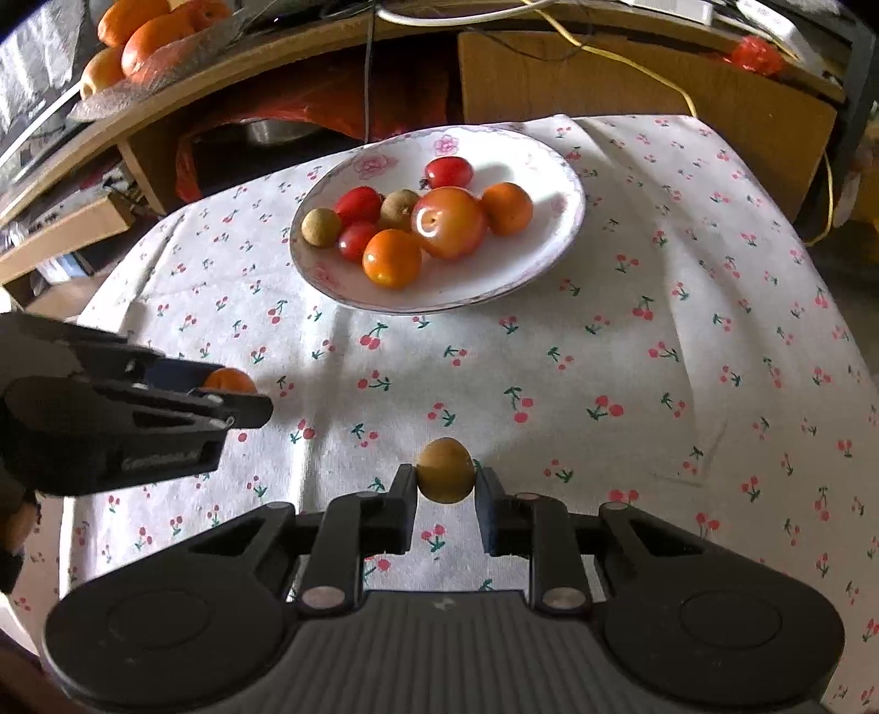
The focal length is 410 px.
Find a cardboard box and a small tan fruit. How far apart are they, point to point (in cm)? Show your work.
Cardboard box: at (632, 83), depth ≈ 27.2 cm
Small tan fruit: at (445, 469), depth ≈ 13.3 cm
Difference across the image ≈ 34.9 cm
Depth difference = 27.2 - 13.3 = 13.9 cm
Distance = sqrt(difference across the image^2 + depth difference^2) = sqrt(34.9^2 + 13.9^2) = 37.6 cm
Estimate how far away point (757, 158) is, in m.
0.295
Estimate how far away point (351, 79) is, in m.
0.370
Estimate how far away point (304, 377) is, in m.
0.216
